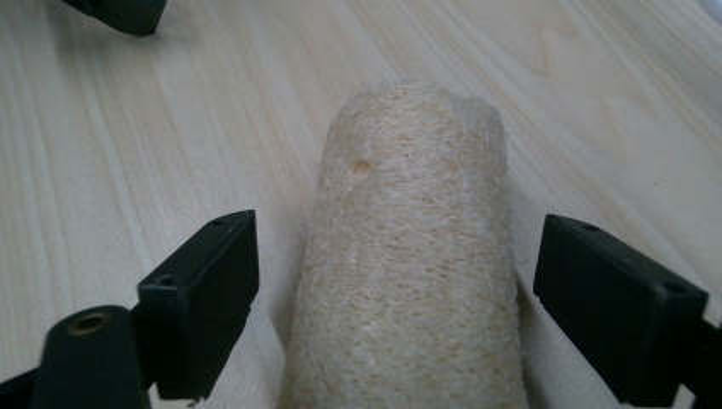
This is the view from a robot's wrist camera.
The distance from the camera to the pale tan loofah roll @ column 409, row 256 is 0.068 m.
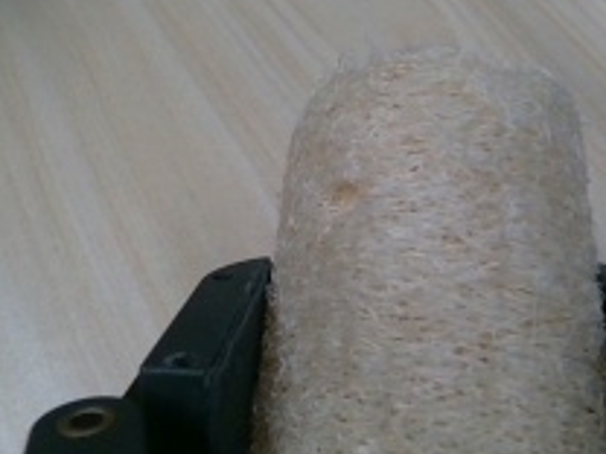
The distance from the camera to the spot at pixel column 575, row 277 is 0.077 m.
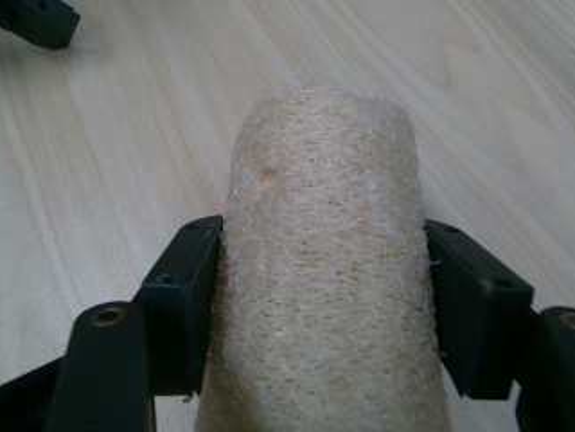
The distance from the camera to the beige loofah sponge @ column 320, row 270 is 0.068 m.
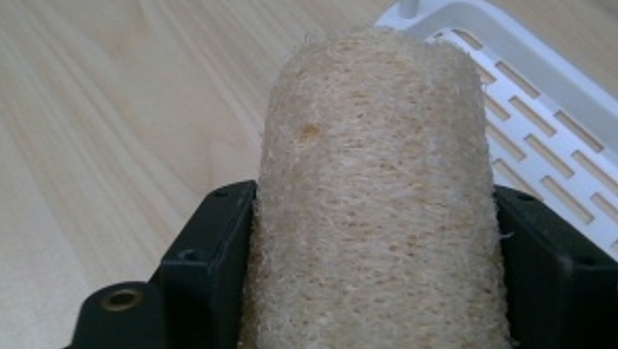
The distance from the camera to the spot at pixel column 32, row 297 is 0.150 m.
